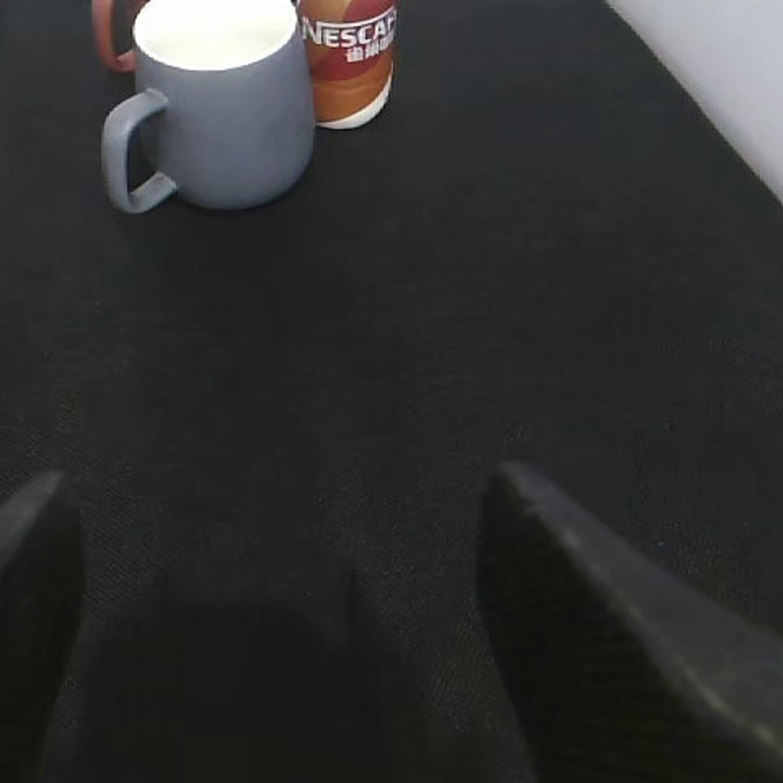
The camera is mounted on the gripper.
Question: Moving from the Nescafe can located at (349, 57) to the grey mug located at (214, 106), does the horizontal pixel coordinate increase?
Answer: No

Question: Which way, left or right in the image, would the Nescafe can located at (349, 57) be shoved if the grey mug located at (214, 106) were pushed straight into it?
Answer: Right

